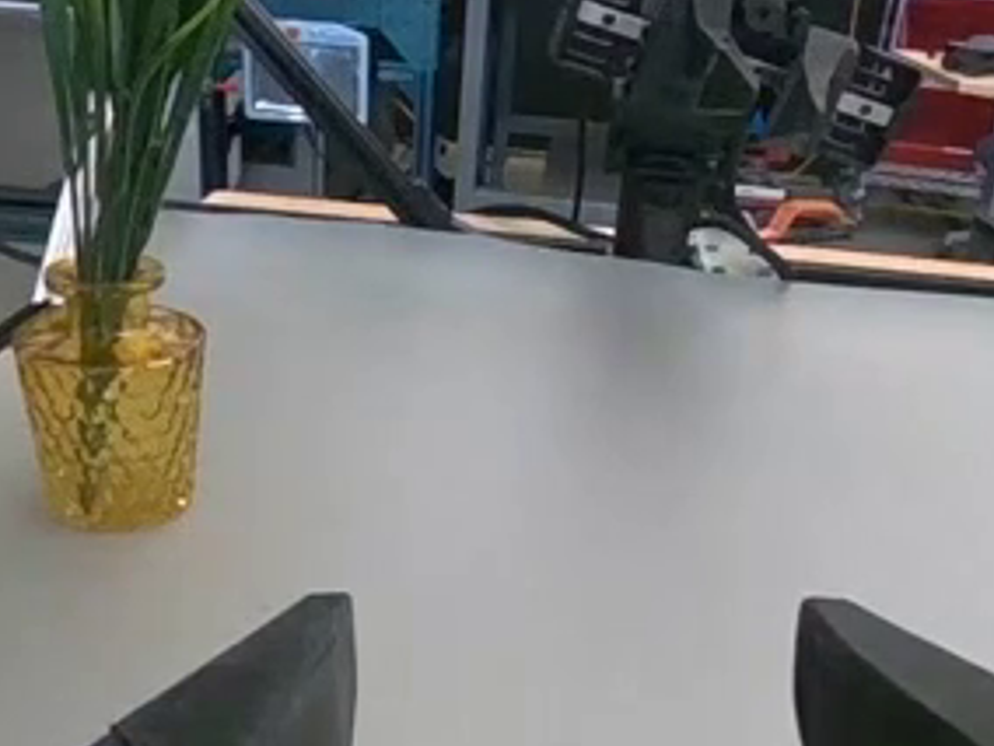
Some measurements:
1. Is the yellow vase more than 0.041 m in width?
Yes
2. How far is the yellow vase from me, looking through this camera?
Estimated at 0.434 m.
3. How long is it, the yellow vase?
Roughly 0.098 m.
